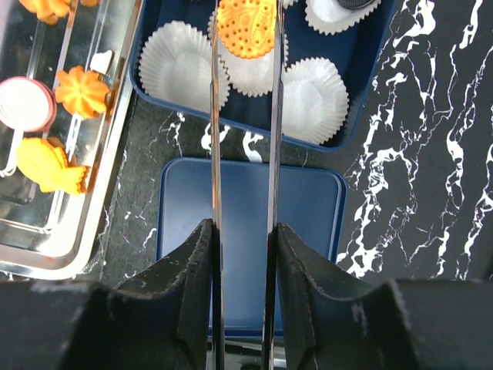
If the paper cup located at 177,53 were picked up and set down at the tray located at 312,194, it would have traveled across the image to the right.
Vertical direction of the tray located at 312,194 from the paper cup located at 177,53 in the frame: down
